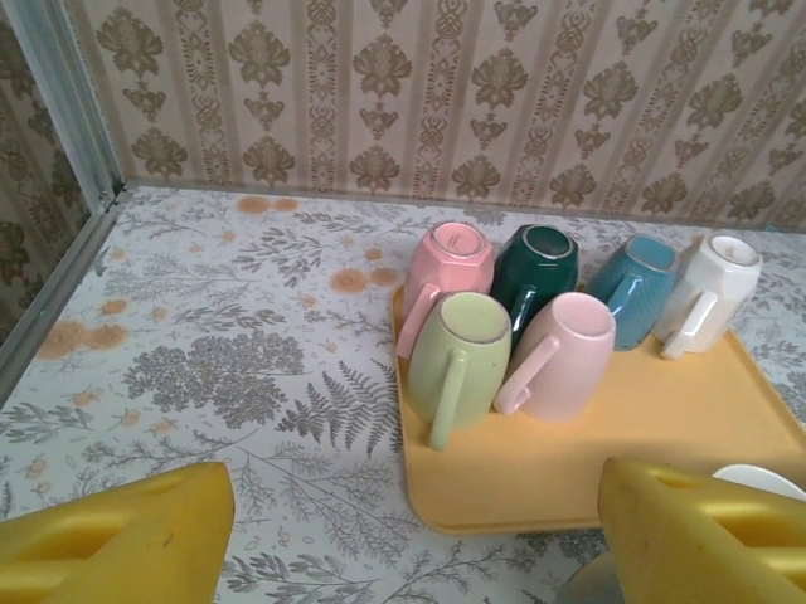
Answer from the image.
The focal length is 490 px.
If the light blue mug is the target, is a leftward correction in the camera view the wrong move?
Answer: yes
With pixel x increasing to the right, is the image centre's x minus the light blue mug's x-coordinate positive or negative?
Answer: negative
